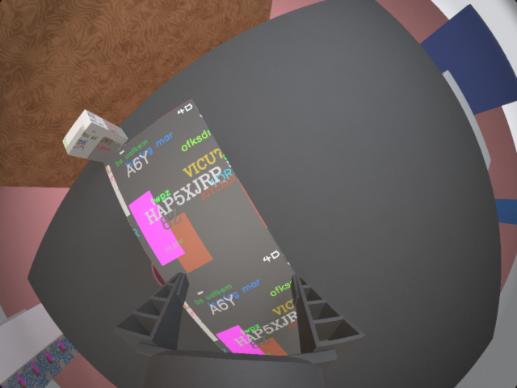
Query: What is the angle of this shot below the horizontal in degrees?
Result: Approximately 87°.
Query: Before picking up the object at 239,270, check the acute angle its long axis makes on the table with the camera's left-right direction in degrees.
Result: Approximately 59°.
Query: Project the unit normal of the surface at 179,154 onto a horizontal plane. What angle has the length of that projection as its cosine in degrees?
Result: Approximately 90°.
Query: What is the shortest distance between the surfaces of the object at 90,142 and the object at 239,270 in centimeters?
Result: Approximately 7.3 cm.
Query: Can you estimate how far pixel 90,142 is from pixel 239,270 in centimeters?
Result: Approximately 21.4 cm.
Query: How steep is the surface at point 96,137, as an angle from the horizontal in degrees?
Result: Approximately 90°.
